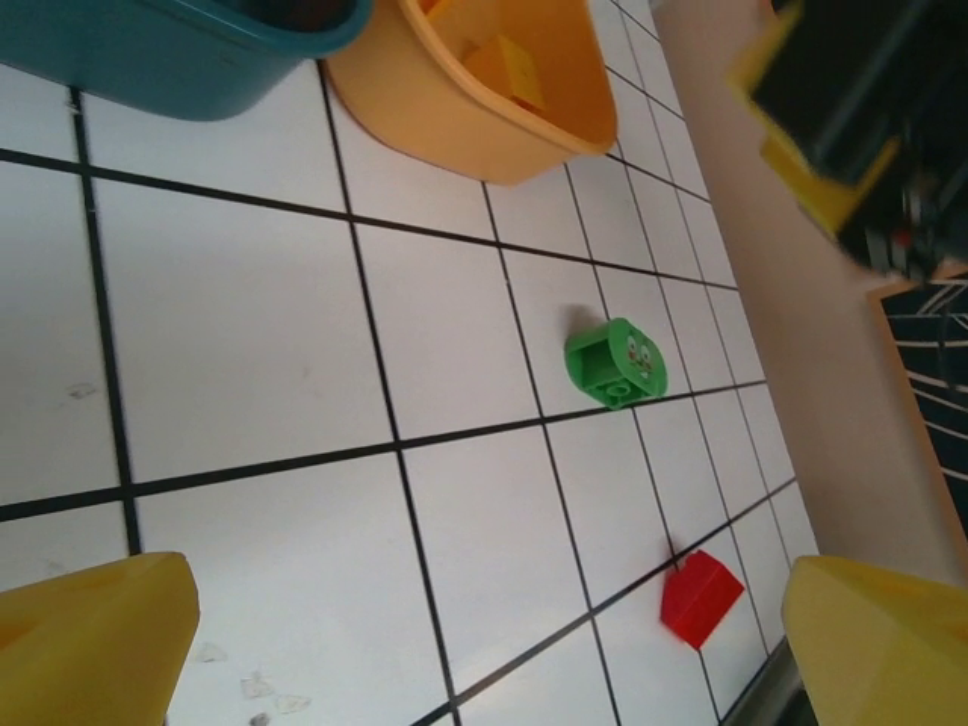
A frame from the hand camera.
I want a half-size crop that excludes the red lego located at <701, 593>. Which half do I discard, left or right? Right.
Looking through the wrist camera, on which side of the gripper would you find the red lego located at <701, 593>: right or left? Right.
